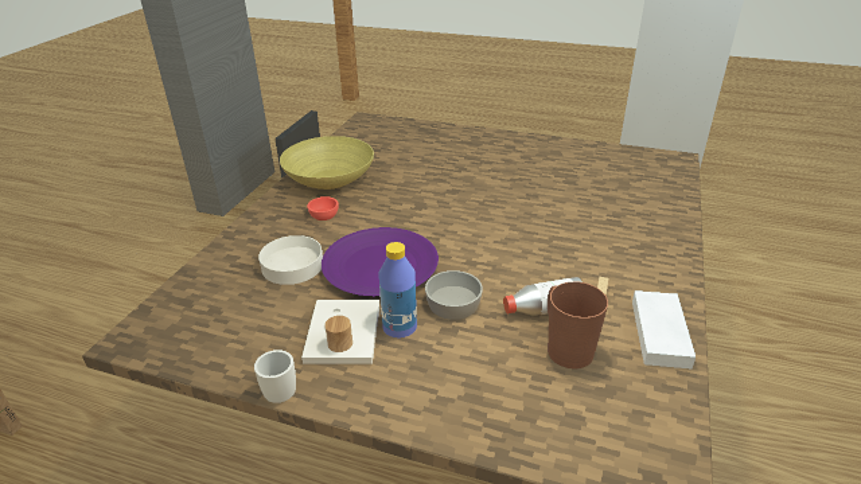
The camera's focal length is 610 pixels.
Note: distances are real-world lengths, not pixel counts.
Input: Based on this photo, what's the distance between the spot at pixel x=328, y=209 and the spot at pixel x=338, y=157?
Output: Approximately 21.5 cm.
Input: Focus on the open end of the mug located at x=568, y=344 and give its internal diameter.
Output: Approximately 8.3 cm.
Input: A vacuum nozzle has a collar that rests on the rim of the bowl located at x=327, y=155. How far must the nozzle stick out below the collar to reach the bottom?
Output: Approximately 6.2 cm.
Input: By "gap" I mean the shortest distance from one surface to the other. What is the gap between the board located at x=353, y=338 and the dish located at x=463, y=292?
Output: Approximately 8.3 cm.
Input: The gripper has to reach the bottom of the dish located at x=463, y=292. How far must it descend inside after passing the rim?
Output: Approximately 3.0 cm.
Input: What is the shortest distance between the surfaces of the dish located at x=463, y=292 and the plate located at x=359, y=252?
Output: Approximately 1.7 cm.
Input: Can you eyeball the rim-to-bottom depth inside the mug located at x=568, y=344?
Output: Approximately 10.7 cm.
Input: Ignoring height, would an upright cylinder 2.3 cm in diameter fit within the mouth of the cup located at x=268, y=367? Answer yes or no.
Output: Yes.
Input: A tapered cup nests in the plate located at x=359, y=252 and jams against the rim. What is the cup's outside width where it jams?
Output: Approximately 21.8 cm.
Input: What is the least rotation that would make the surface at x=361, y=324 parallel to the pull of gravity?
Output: Approximately 90°.
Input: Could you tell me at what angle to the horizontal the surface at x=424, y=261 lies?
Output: Approximately 19°.
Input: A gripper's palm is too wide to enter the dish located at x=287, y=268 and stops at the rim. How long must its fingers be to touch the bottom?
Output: Approximately 2.7 cm.
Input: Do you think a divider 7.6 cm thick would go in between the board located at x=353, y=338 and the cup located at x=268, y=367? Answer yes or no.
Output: No.
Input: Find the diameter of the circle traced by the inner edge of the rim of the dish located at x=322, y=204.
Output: Approximately 6.0 cm.
